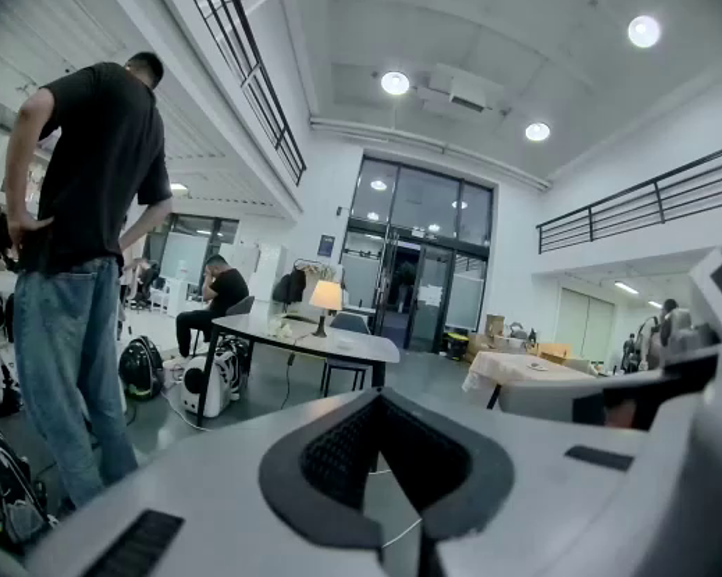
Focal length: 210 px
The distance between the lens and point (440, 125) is 3.96 metres.
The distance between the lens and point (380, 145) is 4.52 metres.
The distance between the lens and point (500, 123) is 3.33 metres.
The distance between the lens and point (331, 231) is 4.42 metres.
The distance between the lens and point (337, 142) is 4.58 metres.
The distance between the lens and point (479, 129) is 3.80 metres.
